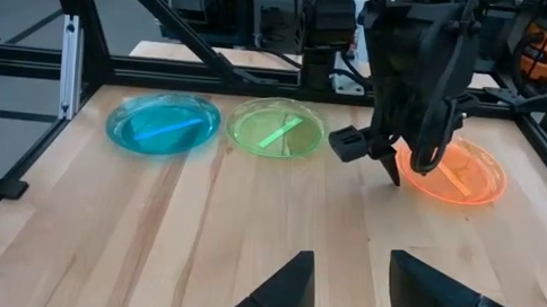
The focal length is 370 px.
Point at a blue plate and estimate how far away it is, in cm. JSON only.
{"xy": [166, 122], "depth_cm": 53.8}
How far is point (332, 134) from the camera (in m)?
0.448
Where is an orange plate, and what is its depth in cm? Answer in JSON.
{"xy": [465, 182], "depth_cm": 51.4}
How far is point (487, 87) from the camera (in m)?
0.684
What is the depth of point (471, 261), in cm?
41.3
